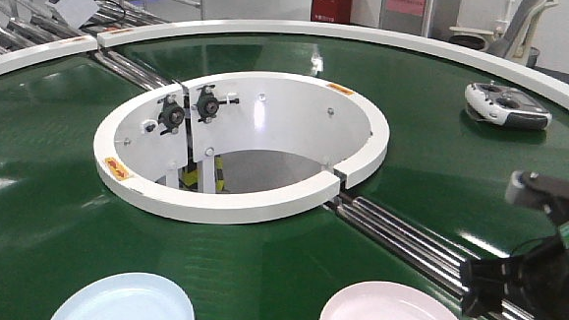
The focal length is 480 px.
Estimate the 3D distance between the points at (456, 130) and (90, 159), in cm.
82.7
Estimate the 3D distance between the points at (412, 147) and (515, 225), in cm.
27.8
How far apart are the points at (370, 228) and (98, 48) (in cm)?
119.1
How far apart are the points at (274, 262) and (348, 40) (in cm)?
114.0
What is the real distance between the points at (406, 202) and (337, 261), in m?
0.215
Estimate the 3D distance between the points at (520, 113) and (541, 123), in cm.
5.5
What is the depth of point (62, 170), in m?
0.969
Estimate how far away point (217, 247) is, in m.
0.764
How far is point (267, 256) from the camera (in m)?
0.750
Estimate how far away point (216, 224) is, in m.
0.798
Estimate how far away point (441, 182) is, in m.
0.942
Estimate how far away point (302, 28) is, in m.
1.783
